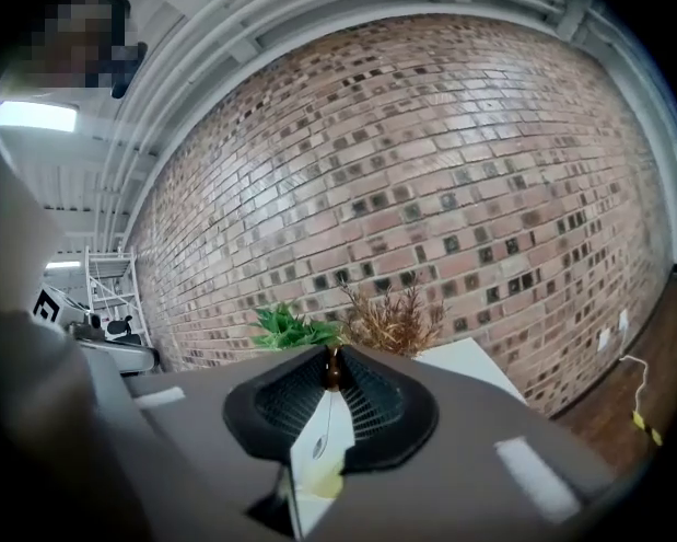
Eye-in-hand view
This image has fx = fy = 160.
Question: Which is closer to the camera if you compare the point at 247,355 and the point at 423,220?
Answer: point at 423,220

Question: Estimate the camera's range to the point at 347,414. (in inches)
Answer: 12.0

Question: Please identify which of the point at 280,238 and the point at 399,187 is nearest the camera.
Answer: point at 399,187

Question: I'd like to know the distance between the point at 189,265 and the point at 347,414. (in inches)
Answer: 40.0

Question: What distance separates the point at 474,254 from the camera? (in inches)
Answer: 15.3

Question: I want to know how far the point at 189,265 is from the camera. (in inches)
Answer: 29.0

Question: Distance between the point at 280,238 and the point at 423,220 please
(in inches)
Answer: 18.1

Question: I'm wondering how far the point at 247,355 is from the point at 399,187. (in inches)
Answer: 35.0

